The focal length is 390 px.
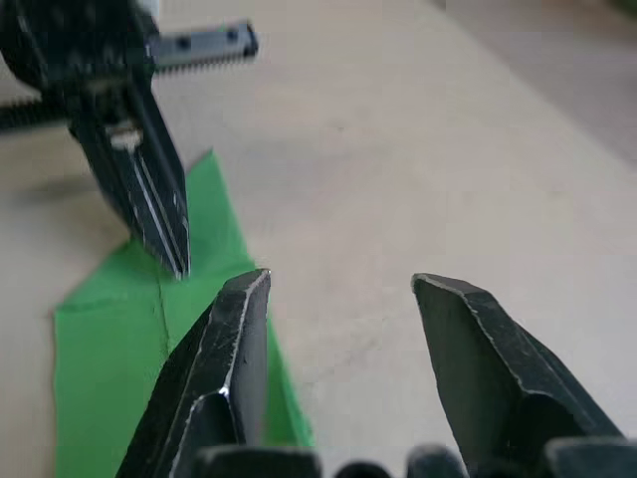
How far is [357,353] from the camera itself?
0.427 ft

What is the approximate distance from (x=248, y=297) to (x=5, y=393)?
0.093 metres

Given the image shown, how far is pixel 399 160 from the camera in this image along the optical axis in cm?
18.1

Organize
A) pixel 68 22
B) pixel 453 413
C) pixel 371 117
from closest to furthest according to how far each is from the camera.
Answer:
1. pixel 453 413
2. pixel 68 22
3. pixel 371 117

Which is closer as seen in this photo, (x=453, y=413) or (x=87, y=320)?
(x=453, y=413)

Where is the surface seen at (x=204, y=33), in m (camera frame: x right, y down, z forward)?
(-0.038, -0.067, 0.128)

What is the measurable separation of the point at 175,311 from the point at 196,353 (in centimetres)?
7.5

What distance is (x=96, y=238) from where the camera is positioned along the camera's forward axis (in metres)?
0.146

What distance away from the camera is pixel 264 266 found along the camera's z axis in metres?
0.146

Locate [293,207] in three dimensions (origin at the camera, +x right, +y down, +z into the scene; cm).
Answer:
(-1.1, -1.2, 16.2)

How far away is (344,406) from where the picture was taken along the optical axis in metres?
0.119

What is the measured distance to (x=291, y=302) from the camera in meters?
0.141

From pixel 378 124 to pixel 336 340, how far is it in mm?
111

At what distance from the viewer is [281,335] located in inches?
5.24

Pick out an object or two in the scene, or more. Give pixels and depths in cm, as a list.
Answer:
- paper [110,339]: 12.5 cm

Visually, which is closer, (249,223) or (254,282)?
(254,282)

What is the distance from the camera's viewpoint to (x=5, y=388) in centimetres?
11.4

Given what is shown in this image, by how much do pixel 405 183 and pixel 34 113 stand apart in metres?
0.144
